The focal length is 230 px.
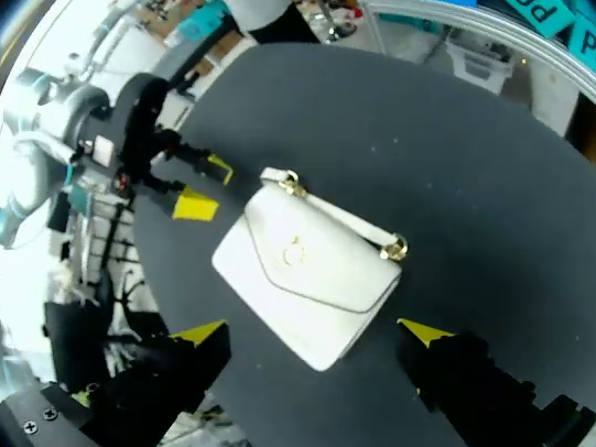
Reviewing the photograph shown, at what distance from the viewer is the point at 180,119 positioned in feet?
7.525

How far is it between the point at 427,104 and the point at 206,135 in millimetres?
463

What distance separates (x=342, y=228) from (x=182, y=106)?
2789mm

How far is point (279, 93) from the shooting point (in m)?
0.416

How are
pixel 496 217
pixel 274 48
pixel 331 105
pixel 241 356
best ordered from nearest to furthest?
pixel 496 217, pixel 241 356, pixel 331 105, pixel 274 48

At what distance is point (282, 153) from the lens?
36.3 cm

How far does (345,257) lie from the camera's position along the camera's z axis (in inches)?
8.63

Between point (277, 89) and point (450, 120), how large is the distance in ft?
1.086

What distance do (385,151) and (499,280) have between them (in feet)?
0.699

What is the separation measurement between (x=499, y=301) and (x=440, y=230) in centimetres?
10.9

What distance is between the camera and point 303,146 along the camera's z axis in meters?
0.346

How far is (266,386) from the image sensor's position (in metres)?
0.276

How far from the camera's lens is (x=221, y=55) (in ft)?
7.383

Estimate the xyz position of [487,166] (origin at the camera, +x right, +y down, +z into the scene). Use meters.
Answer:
(0.229, -0.074, 0.210)

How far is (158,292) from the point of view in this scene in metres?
0.459

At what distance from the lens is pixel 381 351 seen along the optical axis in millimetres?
221

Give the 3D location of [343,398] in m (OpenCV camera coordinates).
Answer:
(0.052, 0.212, 0.223)

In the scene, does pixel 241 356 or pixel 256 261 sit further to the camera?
pixel 241 356

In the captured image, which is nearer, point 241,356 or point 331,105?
point 241,356

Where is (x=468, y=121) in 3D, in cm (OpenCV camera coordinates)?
(22.7, -14.4, 23.3)

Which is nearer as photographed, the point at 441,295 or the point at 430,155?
the point at 441,295

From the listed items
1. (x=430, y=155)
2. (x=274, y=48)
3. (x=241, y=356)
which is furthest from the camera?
(x=274, y=48)

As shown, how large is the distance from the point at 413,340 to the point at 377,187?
219 millimetres
